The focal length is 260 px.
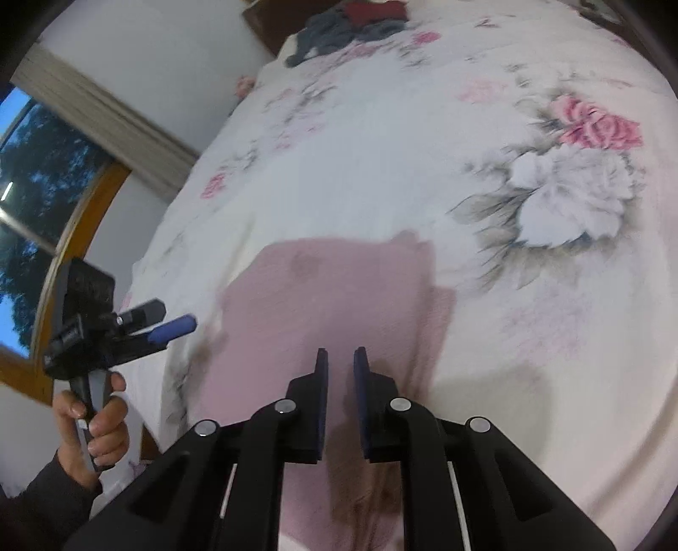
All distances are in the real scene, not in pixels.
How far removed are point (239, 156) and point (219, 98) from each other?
1.38 meters

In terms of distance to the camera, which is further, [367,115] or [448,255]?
[367,115]

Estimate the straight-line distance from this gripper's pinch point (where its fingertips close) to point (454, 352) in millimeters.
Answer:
90

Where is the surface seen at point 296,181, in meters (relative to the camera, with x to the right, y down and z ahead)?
(-0.073, -0.183, 0.415)

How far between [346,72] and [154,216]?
1.28m

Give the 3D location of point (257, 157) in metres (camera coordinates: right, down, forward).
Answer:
(-0.205, -0.325, 0.566)

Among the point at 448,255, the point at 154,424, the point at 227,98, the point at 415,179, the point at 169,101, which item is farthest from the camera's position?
the point at 227,98

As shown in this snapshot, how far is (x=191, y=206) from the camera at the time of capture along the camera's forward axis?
2.181 feet

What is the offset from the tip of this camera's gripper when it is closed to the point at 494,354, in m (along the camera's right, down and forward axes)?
(0.104, 0.008, 0.021)

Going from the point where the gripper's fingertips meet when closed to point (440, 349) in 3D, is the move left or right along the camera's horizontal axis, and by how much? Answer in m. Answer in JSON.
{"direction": "right", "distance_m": 0.072}

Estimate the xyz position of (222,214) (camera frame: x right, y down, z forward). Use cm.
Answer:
(-25.7, -16.2, 51.5)

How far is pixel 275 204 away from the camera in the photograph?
0.42 metres

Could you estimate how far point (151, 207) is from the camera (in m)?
1.16

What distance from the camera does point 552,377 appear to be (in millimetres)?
118

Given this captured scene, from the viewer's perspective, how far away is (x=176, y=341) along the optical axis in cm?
40.1

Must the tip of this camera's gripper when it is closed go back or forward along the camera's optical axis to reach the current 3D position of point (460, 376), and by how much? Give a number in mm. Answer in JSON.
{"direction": "forward", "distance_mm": 30}

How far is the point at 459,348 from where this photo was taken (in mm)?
167

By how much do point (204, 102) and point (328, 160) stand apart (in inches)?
66.15

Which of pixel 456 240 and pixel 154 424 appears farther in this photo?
pixel 154 424

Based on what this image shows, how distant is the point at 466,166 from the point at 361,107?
316 millimetres

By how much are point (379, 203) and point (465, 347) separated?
18.6 centimetres

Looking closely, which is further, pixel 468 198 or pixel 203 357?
pixel 203 357

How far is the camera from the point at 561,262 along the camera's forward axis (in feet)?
0.46

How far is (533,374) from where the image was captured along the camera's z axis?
0.421 feet

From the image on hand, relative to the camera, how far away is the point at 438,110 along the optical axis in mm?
294

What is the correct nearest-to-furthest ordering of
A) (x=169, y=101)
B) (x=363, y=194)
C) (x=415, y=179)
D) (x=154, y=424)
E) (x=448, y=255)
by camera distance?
(x=448, y=255) < (x=415, y=179) < (x=363, y=194) < (x=154, y=424) < (x=169, y=101)
